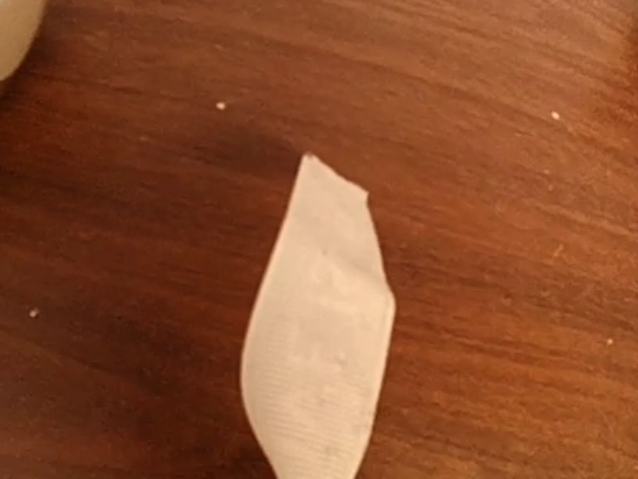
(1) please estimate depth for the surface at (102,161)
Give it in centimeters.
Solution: It's about 15.8cm away.
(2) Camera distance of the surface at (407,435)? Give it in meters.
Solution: About 0.157m.
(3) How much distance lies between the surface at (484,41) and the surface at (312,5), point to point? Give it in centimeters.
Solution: Somewhere around 7.0cm.
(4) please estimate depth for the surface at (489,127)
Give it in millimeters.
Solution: The surface at (489,127) sits about 194mm away.
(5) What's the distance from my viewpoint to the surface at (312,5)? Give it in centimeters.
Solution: It's 19.1cm away.
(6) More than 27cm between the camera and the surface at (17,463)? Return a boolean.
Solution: False
